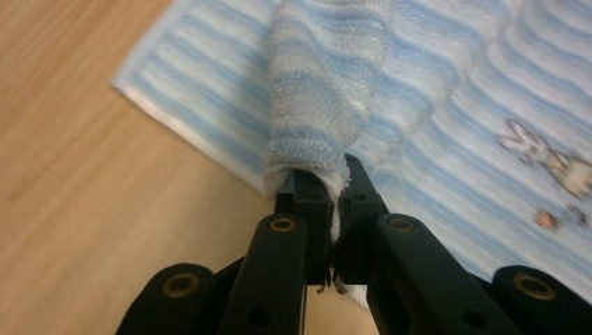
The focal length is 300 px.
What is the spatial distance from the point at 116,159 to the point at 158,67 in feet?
0.22

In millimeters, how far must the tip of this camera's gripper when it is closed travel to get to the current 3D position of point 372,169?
70

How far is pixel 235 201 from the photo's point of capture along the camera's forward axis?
0.602 feet

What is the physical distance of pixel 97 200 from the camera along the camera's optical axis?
0.613 feet

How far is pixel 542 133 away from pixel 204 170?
8.25 inches

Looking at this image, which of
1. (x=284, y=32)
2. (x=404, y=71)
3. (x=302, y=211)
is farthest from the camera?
(x=404, y=71)

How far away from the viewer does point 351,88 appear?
0.537ft

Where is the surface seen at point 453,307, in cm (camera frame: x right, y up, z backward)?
(2.6, -2.3, -5.0)

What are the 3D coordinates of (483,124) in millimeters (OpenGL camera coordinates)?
(116, 27, -187)

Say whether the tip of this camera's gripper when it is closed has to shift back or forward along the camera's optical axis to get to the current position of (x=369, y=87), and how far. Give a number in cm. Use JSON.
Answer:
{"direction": "forward", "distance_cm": 5.3}

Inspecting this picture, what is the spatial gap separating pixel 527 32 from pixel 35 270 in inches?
13.51

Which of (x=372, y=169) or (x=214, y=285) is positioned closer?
(x=214, y=285)

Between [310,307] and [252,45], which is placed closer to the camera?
[310,307]

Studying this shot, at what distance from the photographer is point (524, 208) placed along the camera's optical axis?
177 millimetres

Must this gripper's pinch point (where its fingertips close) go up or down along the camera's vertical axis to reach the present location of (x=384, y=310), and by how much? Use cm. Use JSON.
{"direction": "down", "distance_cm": 2.7}

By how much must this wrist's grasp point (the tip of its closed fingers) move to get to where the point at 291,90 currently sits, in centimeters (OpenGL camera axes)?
(-1.2, 4.0, -1.2)

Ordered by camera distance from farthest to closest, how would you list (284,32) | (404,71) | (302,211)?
(404,71), (284,32), (302,211)

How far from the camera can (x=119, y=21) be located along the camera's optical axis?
0.21 metres

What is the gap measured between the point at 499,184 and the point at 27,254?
0.29m

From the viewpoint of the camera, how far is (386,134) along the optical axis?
7.05 inches

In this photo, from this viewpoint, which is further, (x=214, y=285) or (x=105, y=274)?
(x=105, y=274)

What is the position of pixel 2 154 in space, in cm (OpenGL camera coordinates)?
(-19.0, 0.9, -19.5)

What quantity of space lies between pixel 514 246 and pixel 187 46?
239mm

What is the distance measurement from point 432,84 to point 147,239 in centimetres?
19.7

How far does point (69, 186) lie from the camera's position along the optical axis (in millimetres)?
189

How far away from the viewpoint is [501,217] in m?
0.18

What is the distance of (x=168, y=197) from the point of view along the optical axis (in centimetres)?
18.5
